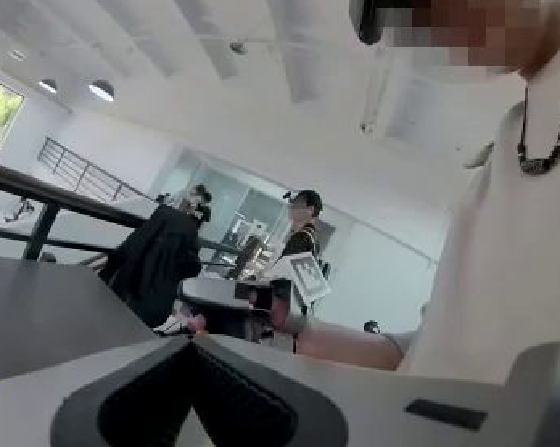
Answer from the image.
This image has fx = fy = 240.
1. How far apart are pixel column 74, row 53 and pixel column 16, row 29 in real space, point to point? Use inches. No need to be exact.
It's about 55 in.
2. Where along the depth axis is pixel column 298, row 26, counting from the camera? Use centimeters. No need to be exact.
Close to 237 cm.
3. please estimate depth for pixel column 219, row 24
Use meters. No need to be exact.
2.54 m from the camera.
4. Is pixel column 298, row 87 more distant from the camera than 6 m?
Nope
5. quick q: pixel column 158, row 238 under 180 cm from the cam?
Yep
